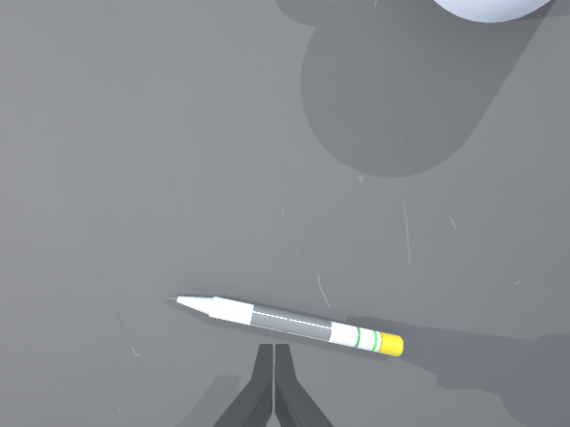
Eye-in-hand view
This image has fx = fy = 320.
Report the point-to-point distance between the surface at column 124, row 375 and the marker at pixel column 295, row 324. ~0.107 meters
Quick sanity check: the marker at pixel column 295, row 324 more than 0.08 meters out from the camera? yep
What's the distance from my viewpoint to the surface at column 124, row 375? Depth: 0.189 meters.
